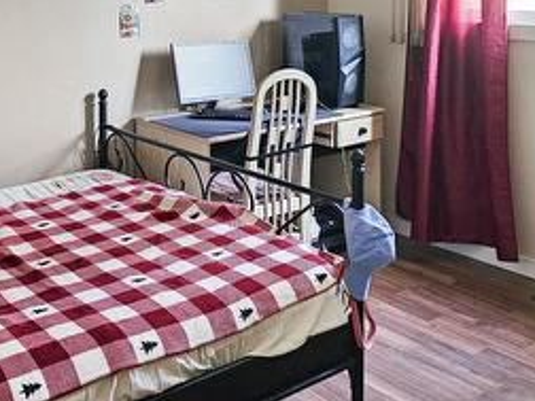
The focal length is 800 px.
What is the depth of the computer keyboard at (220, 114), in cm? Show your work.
Edge pixels: (190, 114), (251, 114)
Real size: about 29.4 cm
Size in pixels = 251 - 190 = 61 px
Distance = focal length * real size / size in pixels = 800 * 29.4 / 61 = 385.6 cm
